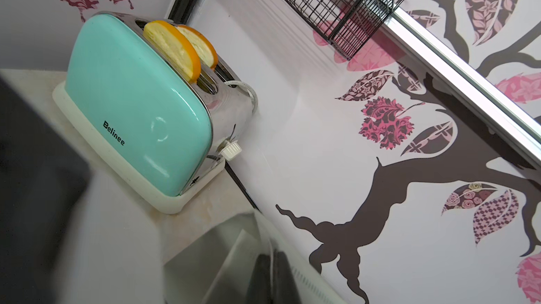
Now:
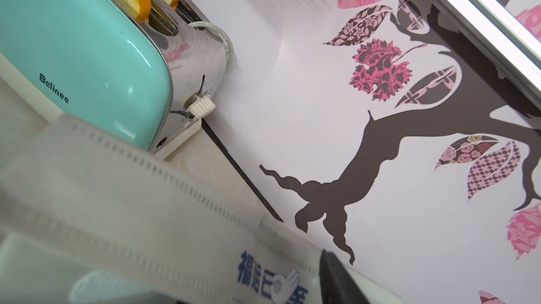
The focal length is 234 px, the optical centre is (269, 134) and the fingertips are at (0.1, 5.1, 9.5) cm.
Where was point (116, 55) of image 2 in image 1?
[171, 110]
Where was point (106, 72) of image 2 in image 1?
[160, 122]
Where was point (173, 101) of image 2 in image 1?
[211, 147]
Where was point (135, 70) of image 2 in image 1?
[184, 122]
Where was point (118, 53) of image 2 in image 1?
[173, 108]
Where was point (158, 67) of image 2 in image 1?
[203, 120]
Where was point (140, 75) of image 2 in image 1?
[187, 125]
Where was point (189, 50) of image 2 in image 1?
[225, 104]
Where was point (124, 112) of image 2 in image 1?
[167, 155]
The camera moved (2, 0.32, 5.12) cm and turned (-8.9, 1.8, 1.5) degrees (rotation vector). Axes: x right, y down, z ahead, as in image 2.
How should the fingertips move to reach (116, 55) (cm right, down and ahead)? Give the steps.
Same point in image 1: (171, 110)
Lens distortion: small
Without the rotation = (171, 110) rotated by (8.9, -1.8, -1.5) degrees = (158, 75)
Shift in x = 158 - 116 = 42 px
Pixels from centre = 158 - 269 = -111 px
Depth = (focal length * move right - pixels from centre * move ahead) / shift = (234 * 2 - (-111) * 5.12) / 42 = (468 - (-568.32)) / 42 = 1036.32 / 42 = 24.7 cm
Right of the camera: about -16.2 cm
Down from the camera: about -7.7 cm
From the fingertips = (right, down, depth) - fingertips = (-16.2, -7.7, 24.7) - (0.1, 5.1, 9.5) = (-16.3, -12.8, 15.2) cm
Between the fingers? no
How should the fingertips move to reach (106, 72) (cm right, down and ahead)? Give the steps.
Same point in image 1: (160, 122)
Lens distortion: small
Without the rotation = (160, 122) rotated by (8.9, -1.8, -1.5) degrees = (148, 88)
Shift in x = 148 - 106 = 42 px
Pixels from centre = 148 - 269 = -121 px
Depth = (focal length * move right - pixels from centre * move ahead) / shift = (234 * 2 - (-121) * 5.12) / 42 = (468 - (-619.52)) / 42 = 1087.52 / 42 = 25.9 cm
Right of the camera: about -18.0 cm
Down from the camera: about -6.3 cm
From the fingertips = (right, down, depth) - fingertips = (-18.0, -6.3, 25.9) - (0.1, 5.1, 9.5) = (-18.1, -11.4, 16.4) cm
Between the fingers? no
